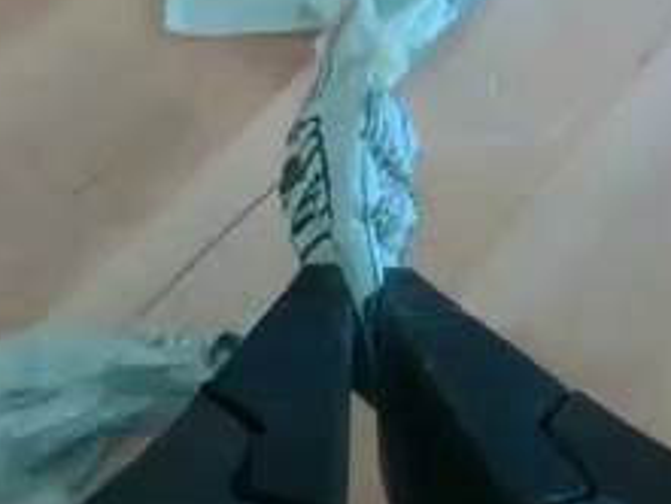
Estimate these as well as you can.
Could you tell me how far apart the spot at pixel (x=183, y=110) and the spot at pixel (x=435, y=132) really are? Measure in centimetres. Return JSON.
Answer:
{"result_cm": 4.4}
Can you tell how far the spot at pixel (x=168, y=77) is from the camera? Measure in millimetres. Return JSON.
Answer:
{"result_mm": 173}
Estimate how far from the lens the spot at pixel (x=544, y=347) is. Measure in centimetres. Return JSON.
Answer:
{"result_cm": 15.5}
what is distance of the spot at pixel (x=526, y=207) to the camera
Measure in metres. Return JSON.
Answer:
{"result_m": 0.166}
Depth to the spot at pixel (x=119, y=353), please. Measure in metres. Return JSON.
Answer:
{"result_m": 0.137}
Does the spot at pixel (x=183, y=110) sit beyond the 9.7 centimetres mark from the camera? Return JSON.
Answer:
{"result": true}
